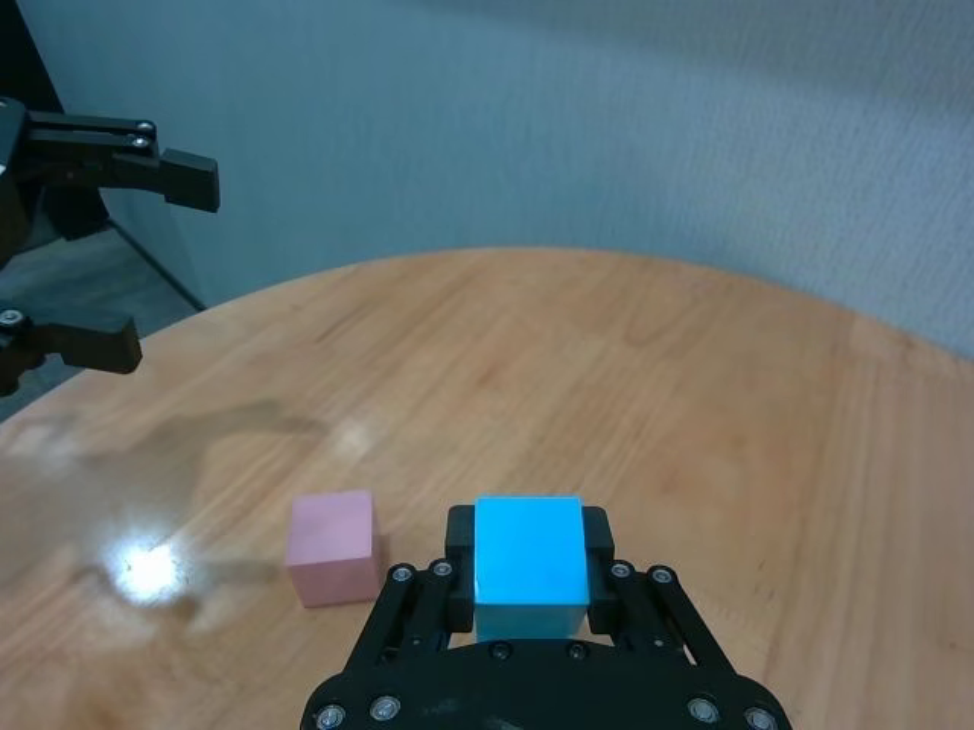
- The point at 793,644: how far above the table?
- About 0 millimetres
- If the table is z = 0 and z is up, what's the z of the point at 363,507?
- About 30 millimetres
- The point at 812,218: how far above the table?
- About 47 millimetres
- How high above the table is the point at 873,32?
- About 147 millimetres
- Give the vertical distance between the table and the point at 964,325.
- About 16 millimetres
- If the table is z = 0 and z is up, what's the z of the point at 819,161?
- About 80 millimetres
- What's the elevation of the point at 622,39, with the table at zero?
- About 122 millimetres
